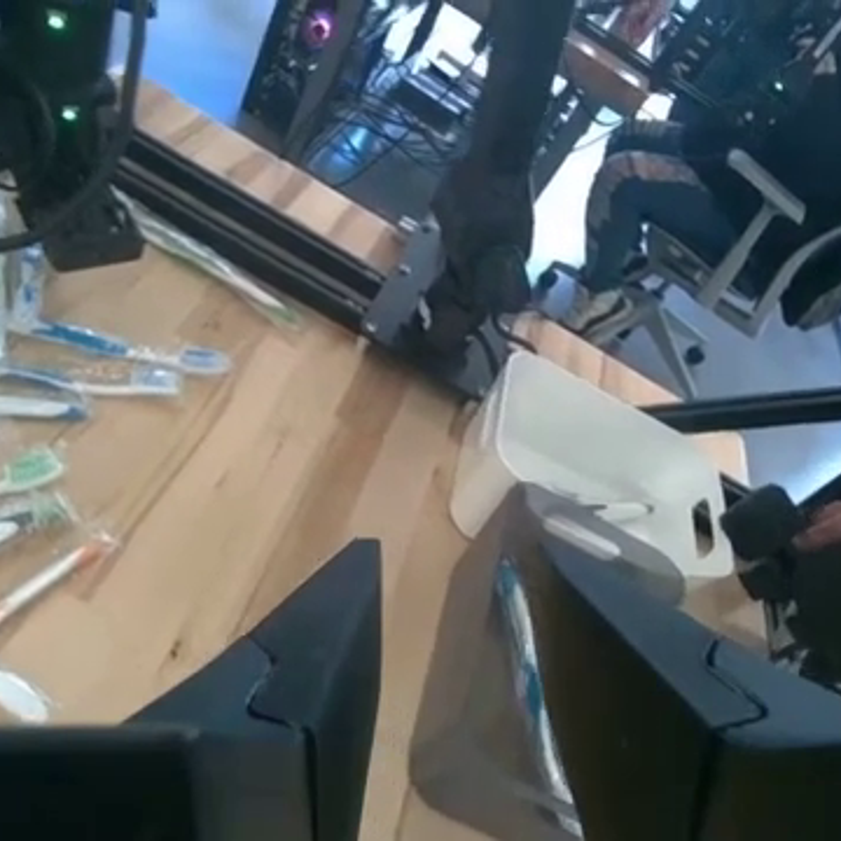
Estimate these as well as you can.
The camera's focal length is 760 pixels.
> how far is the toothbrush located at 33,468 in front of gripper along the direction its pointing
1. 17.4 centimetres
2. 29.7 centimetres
2
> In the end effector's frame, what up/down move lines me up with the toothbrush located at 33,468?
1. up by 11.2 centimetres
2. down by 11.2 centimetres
2
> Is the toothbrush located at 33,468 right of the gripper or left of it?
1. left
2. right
1
